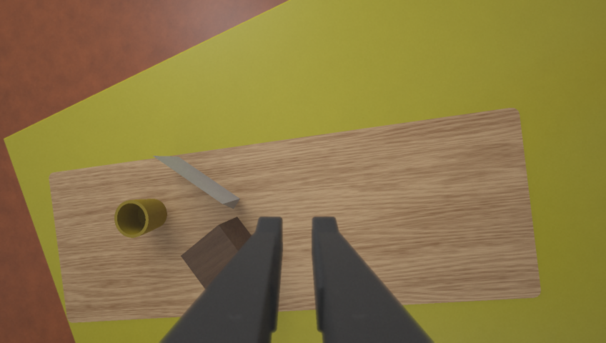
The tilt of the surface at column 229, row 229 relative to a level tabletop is 90 deg.
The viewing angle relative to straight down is 10 deg.
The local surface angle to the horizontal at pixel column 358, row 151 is 0 deg.
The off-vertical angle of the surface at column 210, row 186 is 0 deg.
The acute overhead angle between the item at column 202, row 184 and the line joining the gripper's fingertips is 32 deg.
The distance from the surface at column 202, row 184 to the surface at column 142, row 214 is 4.2 inches.
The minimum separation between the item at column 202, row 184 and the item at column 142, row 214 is 1.8 inches.
